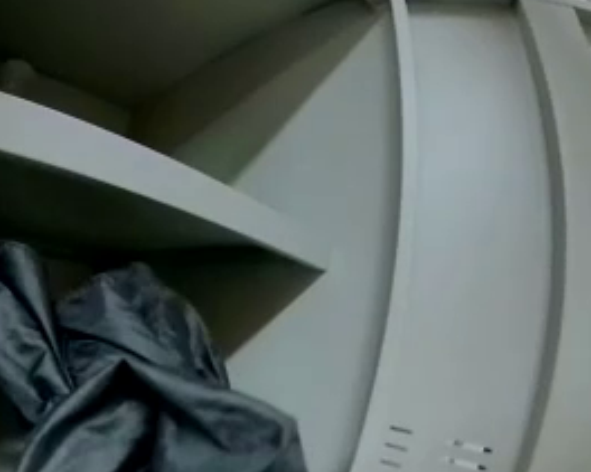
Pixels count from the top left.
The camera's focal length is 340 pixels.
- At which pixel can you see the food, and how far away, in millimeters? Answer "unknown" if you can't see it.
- unknown
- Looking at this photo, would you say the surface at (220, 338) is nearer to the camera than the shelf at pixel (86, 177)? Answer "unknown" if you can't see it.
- no
